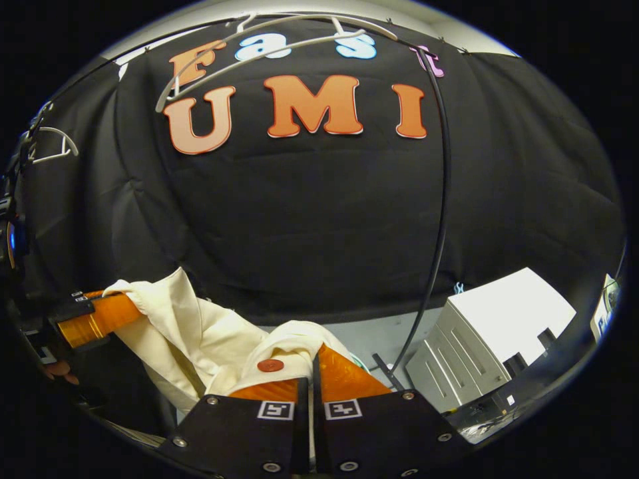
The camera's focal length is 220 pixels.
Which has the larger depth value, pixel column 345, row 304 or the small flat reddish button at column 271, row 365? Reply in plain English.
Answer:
I think pixel column 345, row 304.
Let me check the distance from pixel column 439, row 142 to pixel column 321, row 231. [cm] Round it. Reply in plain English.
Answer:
My estimate is 72 cm.
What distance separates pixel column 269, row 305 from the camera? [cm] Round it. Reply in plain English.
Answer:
Roughly 108 cm.
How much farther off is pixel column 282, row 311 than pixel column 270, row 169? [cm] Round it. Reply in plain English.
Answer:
It's 37 cm deeper.
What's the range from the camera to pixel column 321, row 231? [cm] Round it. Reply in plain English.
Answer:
About 88 cm from the camera.
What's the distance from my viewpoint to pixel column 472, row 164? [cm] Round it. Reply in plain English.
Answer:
About 82 cm.
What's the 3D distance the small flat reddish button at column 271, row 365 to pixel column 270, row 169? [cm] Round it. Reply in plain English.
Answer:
Just about 77 cm.
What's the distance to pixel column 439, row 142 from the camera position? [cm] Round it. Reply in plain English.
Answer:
The camera is 76 cm from pixel column 439, row 142.
